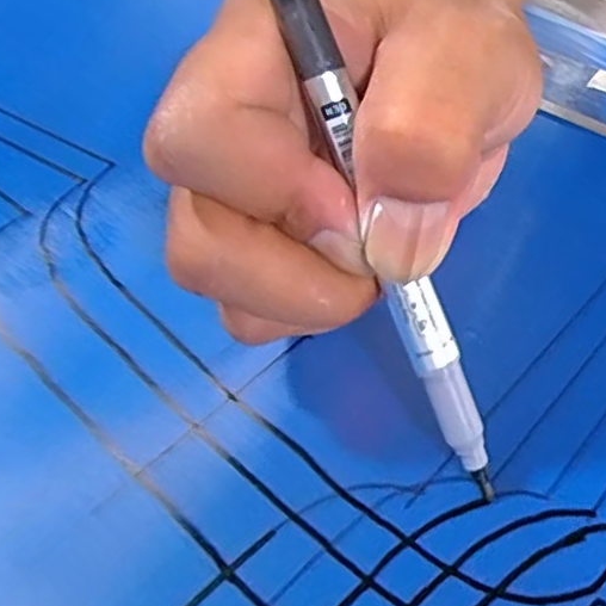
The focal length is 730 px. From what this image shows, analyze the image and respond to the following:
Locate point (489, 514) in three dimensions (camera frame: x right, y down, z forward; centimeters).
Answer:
(4.3, 4.6, 16.9)

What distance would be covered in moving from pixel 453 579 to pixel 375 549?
18 mm

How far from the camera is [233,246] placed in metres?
0.151

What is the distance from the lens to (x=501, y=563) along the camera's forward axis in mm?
163

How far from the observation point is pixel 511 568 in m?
0.162

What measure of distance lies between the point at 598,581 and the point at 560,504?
17 millimetres

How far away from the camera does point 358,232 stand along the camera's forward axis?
5.83 inches

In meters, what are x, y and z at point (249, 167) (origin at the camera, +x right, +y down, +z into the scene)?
(-0.010, -0.026, 0.139)

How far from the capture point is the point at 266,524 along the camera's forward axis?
173 millimetres

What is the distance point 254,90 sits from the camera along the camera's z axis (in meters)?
0.138

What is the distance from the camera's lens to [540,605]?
15.7 cm

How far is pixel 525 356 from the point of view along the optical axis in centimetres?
19.3

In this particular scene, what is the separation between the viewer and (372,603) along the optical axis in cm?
16.0

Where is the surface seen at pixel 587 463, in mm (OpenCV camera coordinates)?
(68, 38, 174)
